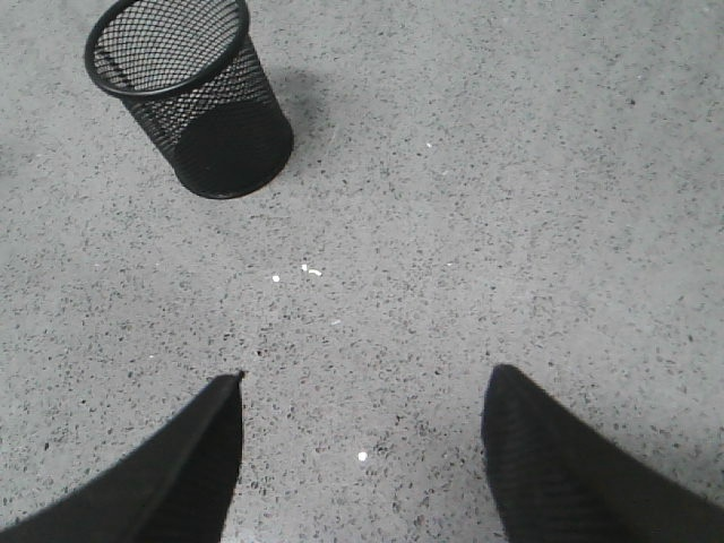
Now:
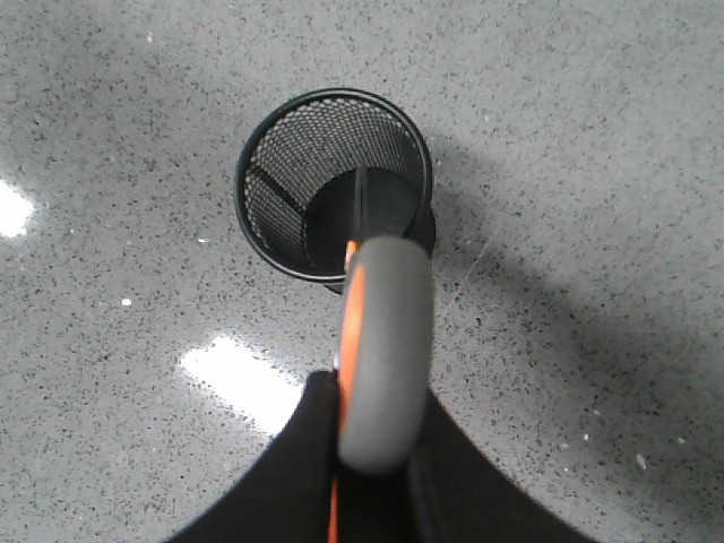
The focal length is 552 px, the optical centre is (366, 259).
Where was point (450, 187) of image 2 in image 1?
[297, 98]
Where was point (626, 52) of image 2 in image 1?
out of view
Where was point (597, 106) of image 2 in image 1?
[397, 20]
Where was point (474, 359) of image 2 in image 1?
[347, 209]
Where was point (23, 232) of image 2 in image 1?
out of view
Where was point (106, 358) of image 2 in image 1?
out of view
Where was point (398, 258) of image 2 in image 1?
moved
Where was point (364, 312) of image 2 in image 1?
moved
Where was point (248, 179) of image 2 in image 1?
[96, 56]
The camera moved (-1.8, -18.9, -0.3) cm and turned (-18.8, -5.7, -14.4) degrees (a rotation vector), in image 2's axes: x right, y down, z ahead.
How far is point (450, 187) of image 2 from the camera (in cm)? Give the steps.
Same point in image 1: (297, 98)
Lens distortion: small
Corrected for the turn = (297, 98) rotated by (18.8, 5.7, 14.4) degrees = (420, -133)
Disparity in y = -133 − 187 = -320 px
Pixels from centre = -133 − 259 = -392 px
Depth = (focal length × move down − pixels from centre × move ahead) ÷ disparity = (552 × (-18.9) − (-392) × (-0.3)) ÷ (-320) = (-10432.8 − 117.6) ÷ (-320) = -10550.4 ÷ (-320) = 33.0 cm
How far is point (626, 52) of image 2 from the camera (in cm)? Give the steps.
Same point in image 1: out of view, so can't triangulate
Depth ≈ 33.1 cm
